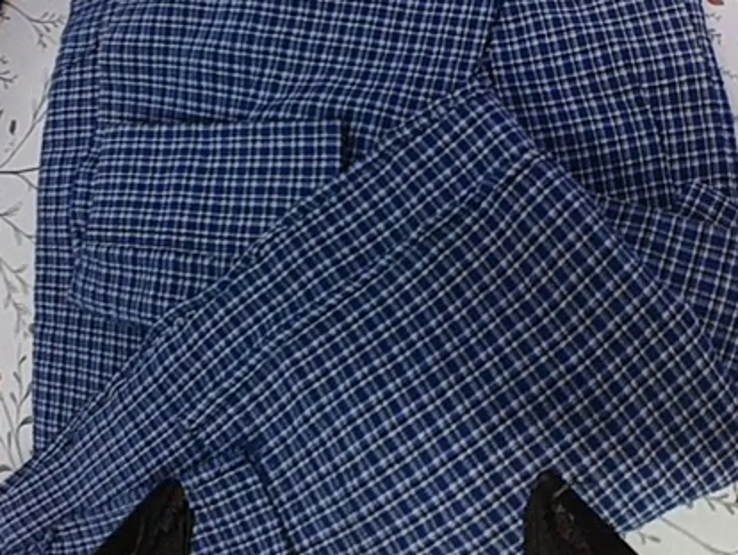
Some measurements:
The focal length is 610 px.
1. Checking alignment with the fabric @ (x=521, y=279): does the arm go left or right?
right
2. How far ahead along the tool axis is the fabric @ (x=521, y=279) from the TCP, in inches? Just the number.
3.4
